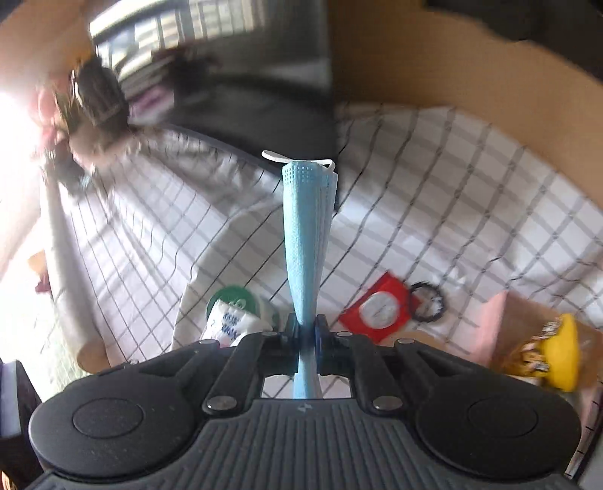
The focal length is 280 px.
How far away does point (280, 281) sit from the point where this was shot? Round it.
44 cm.
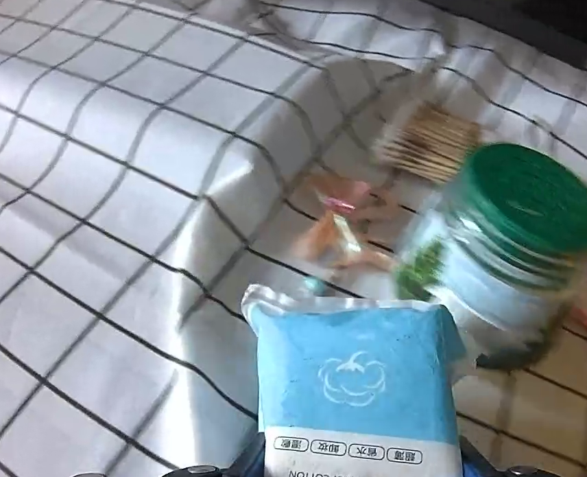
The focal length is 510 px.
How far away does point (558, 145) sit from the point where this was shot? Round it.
36 cm.
